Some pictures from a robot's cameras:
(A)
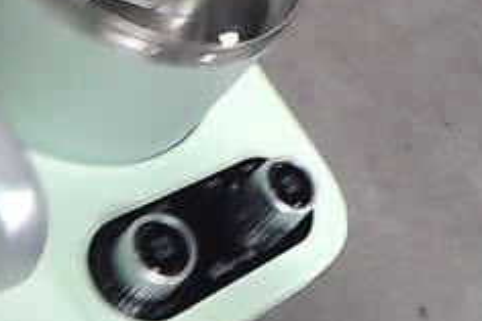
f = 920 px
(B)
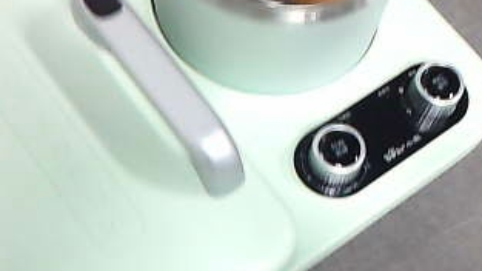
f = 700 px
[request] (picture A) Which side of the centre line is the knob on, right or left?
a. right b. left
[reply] b
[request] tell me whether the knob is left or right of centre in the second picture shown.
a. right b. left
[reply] a
